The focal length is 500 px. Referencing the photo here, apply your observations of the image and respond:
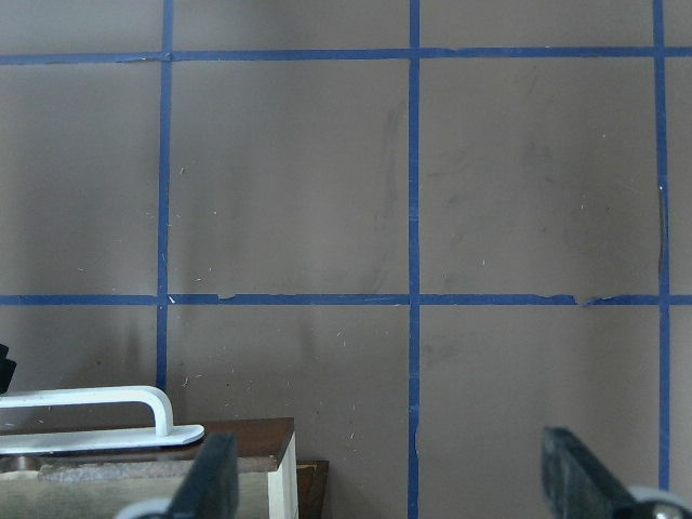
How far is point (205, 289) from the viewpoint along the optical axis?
483mm

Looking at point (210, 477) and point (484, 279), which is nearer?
point (210, 477)

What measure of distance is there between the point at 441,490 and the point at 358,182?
30.4 cm

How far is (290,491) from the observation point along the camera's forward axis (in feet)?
1.044

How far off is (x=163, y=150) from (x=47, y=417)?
0.921ft

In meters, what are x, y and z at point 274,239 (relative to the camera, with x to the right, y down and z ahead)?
(-0.070, -0.021, 0.484)

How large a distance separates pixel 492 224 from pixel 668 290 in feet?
0.587

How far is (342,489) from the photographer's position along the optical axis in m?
0.478

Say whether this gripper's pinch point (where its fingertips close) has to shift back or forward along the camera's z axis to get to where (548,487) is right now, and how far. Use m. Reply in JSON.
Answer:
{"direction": "back", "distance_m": 0.020}

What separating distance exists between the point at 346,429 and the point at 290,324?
0.372 feet

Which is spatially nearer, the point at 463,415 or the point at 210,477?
the point at 210,477

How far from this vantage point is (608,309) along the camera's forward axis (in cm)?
47.8

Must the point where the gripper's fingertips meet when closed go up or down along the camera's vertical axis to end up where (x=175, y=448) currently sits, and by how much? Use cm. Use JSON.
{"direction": "down", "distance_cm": 7.3}

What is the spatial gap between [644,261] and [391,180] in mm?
253

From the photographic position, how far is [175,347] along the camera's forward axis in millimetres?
482

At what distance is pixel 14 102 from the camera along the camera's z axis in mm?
488

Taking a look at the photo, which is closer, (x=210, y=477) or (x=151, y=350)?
(x=210, y=477)

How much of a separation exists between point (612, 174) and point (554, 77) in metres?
0.109

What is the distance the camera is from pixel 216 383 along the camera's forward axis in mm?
481

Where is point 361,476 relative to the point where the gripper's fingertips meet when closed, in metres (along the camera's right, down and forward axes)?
(0.001, 0.147, 0.318)

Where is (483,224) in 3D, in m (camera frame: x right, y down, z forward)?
(0.131, -0.035, 0.481)

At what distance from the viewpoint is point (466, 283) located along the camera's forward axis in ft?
1.576

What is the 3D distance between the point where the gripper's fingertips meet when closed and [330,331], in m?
0.322

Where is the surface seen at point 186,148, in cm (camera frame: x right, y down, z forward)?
(-15.6, -10.9, 48.6)

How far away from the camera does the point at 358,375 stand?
0.480 m
